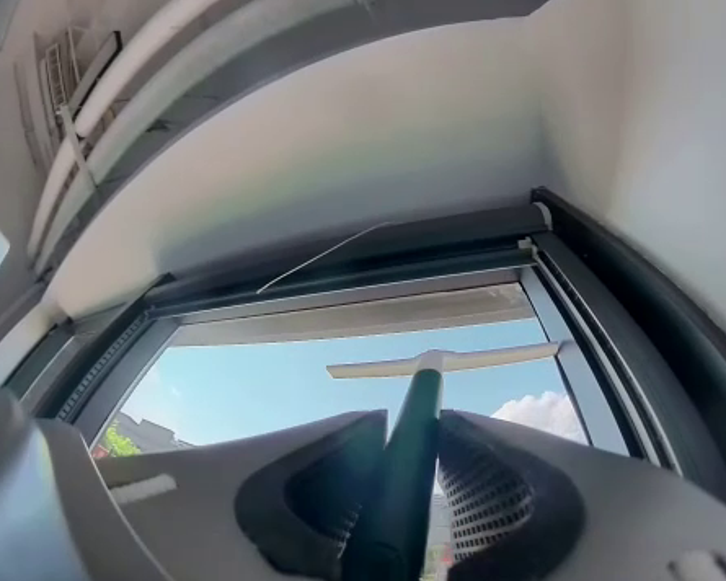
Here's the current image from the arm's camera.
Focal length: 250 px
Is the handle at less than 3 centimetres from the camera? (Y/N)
N
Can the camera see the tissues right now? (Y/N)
N
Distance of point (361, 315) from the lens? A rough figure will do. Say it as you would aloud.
Forty-three centimetres
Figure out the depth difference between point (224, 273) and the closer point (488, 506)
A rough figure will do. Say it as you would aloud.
Thirty-eight centimetres
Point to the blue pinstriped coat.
Not in the image
